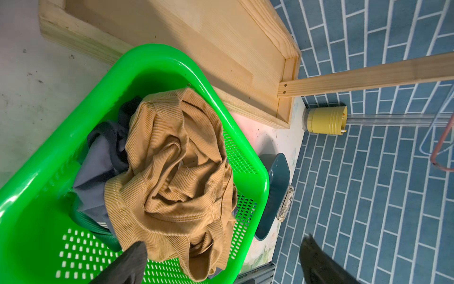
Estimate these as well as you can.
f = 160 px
fingers-to-green basket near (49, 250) vertical offset, tool frame: down by 71 millimetres
the green basket lateral side relative to the gripper: left
end effector to the green basket axial: 42 millimetres
